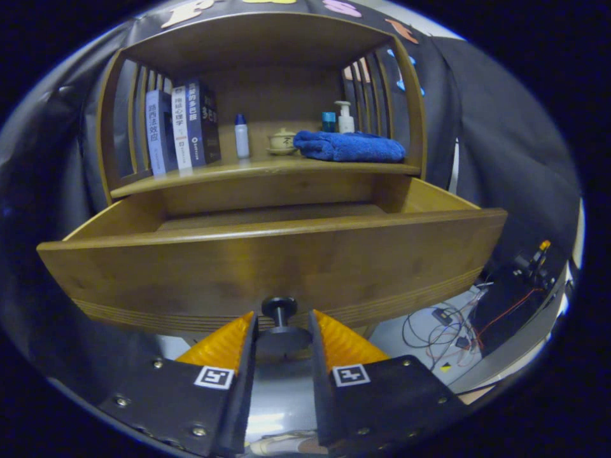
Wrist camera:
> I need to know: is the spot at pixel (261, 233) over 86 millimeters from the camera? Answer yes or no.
Yes.
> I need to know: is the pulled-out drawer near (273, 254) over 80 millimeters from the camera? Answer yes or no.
Yes.
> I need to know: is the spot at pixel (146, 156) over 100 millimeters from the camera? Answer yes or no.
Yes.
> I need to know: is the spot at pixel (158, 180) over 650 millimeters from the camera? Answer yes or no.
No.
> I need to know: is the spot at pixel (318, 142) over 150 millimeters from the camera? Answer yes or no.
Yes.
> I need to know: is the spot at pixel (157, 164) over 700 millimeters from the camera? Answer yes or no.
No.
